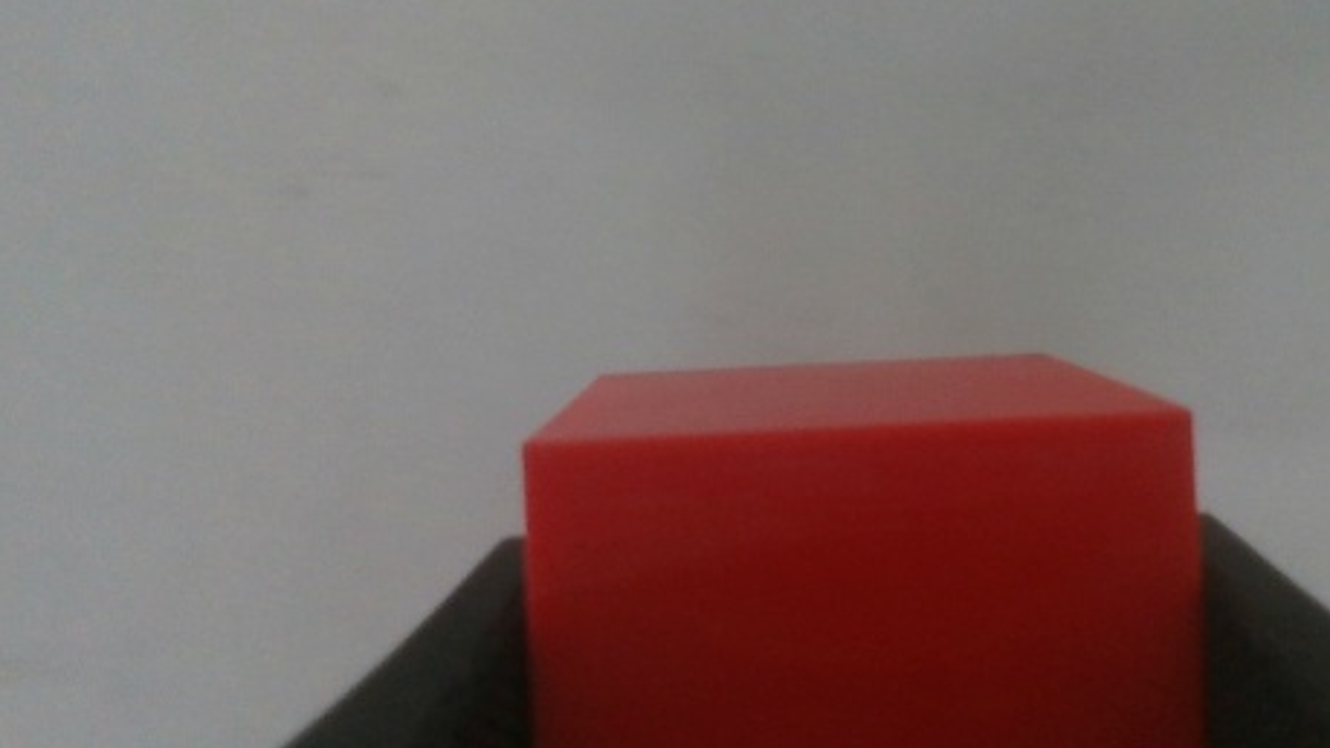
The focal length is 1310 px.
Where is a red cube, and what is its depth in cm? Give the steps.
Position in the image: (864, 561)
Endpoints: (528, 588), (1198, 588)
Size in pixels = 1198 − 528 = 670 px
True size ≈ 5.3 cm
Depth = focal length × true size ÷ size in pixels = 1310 × 5.3 ÷ 670 = 10.4 cm
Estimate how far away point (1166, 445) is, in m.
0.11
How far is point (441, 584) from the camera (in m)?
0.19
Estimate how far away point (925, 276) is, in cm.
19.3
